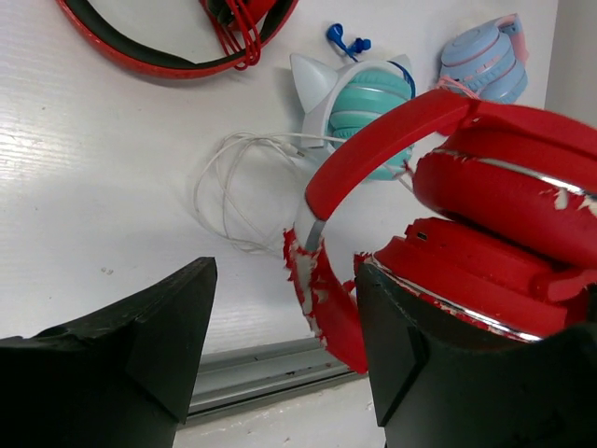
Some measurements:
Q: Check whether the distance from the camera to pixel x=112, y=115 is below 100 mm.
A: No.
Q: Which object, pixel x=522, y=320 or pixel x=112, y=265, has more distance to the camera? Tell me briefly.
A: Pixel x=112, y=265.
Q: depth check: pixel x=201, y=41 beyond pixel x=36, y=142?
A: Yes.
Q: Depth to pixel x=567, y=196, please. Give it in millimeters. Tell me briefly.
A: Around 127 mm.
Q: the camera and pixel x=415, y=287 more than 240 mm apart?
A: No.
